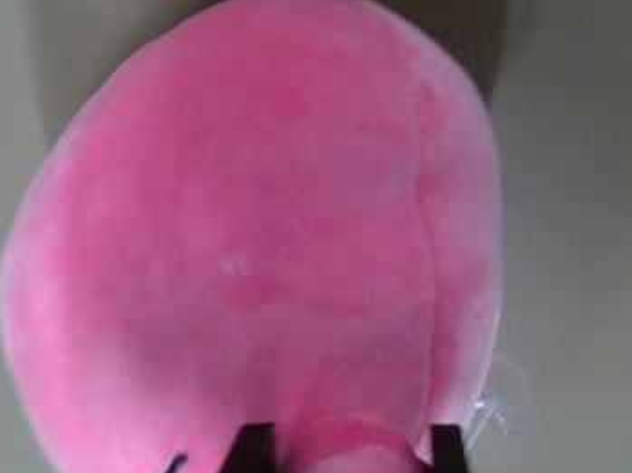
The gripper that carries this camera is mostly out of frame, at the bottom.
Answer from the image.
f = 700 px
wrist camera vertical offset from the tool axis to the pink toy near (256, 234)
=> The end-effector-frame vertical offset from the gripper line to the pink toy near (256, 234) comes out to 5.1 cm up.
hmm, the pink toy near (256, 234)... left of my hand or right?
=> To grasp the pink toy near (256, 234), the jaws have to slide left.
How far in front of the end effector tip, along its axis, is the pink toy near (256, 234)?
=> In the gripper's forward direction, the gap from the tips to the pink toy near (256, 234) measures 1.5 cm.
